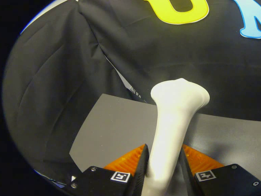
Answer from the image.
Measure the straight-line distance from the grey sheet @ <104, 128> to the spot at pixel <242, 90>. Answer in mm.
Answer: 731
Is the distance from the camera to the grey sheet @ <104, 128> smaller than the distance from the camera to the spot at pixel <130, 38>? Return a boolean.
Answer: true
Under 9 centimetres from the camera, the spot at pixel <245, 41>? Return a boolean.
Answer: false
